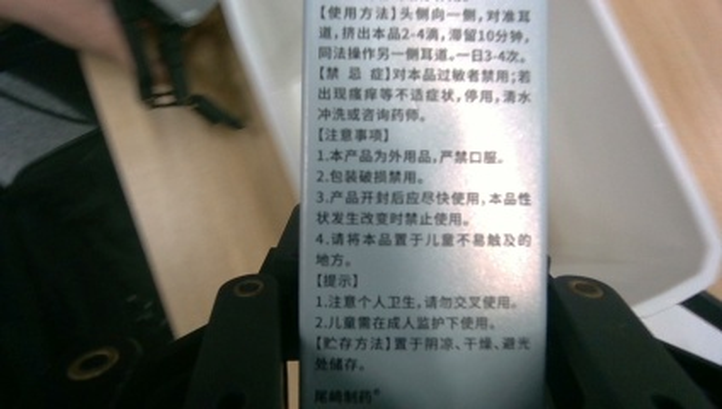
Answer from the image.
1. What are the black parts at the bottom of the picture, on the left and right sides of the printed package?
gripper fingers
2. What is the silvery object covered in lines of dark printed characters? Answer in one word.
box
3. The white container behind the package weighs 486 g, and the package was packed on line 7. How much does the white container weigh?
The white container weighs 486 g.
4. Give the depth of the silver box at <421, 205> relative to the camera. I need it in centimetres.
6.7cm.
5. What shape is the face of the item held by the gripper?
a tall rectangle
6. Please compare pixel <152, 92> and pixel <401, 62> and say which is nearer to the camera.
Pixel <401, 62>.
